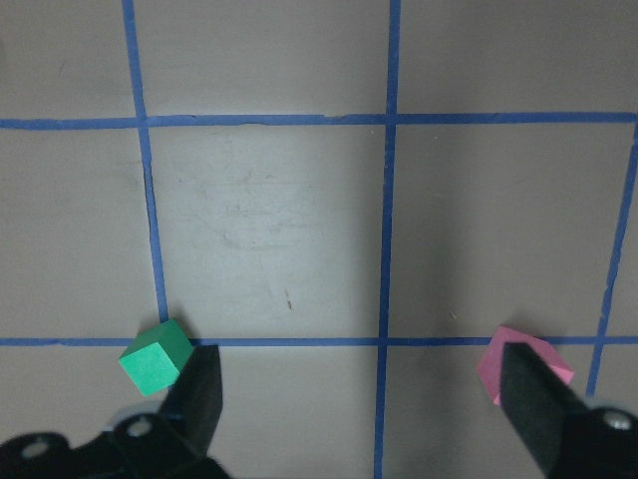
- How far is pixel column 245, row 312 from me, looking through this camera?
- 0.506 meters
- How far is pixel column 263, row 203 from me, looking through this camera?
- 0.470 meters
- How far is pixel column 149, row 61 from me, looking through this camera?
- 0.430 meters
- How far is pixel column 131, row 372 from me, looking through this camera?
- 0.476 meters
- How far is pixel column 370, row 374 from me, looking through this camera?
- 0.528 meters
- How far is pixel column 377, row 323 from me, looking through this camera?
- 0.510 meters
